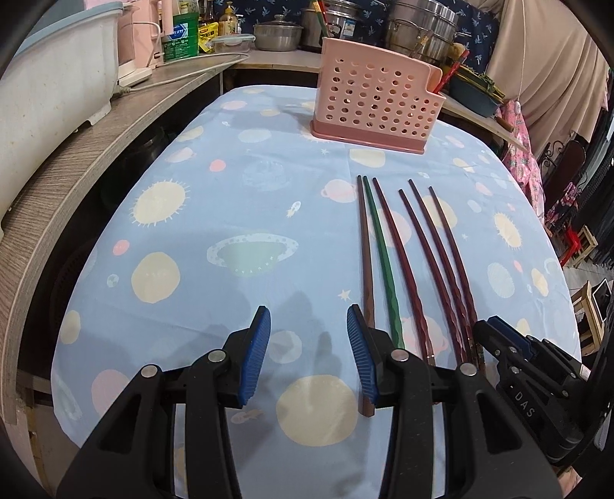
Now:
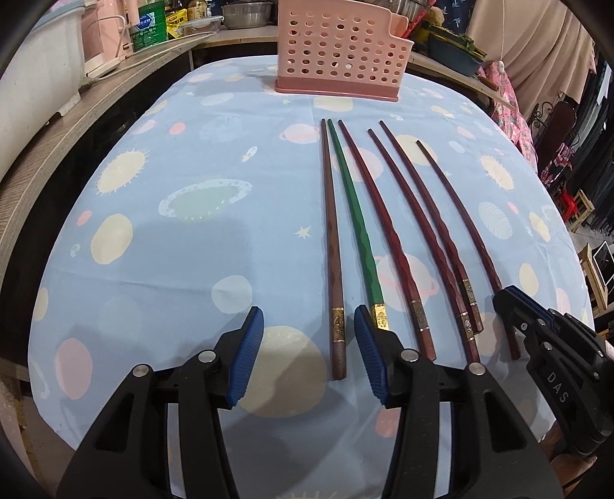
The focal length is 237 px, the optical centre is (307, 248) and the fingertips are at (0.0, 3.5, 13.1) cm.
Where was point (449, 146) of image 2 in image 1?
[468, 206]
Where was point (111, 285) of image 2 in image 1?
[158, 325]
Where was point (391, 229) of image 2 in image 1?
[415, 293]
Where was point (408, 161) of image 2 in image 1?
[432, 225]
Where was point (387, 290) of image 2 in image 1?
[409, 347]
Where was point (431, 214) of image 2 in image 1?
[448, 279]
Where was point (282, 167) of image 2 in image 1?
[325, 227]
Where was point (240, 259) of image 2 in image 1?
[290, 316]
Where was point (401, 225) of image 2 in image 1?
[424, 290]
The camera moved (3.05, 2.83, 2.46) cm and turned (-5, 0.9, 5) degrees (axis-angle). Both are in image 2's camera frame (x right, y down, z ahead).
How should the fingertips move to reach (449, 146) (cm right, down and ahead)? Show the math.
In image 1: (468, 206)
Lens distortion: too large to triangulate
Depth ~ 23.6 cm
Right of the camera ~ 17.7 cm
Down from the camera ~ -12.7 cm
From the fingertips = (right, down, depth) - fingertips = (17.7, -12.7, 23.6) - (0.0, 3.5, 13.1) = (17.7, -16.2, 10.5) cm
Between the fingers? no
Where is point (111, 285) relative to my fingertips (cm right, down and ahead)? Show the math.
In image 1: (158, 325)
Lens distortion: too large to triangulate
Depth ~ 12.2 cm
Right of the camera ~ -13.9 cm
Down from the camera ~ 2.5 cm
From the fingertips = (right, down, depth) - fingertips = (-13.9, 2.5, 12.2) - (0.0, 3.5, 13.1) = (-13.9, -1.0, -0.9) cm
Between the fingers? no
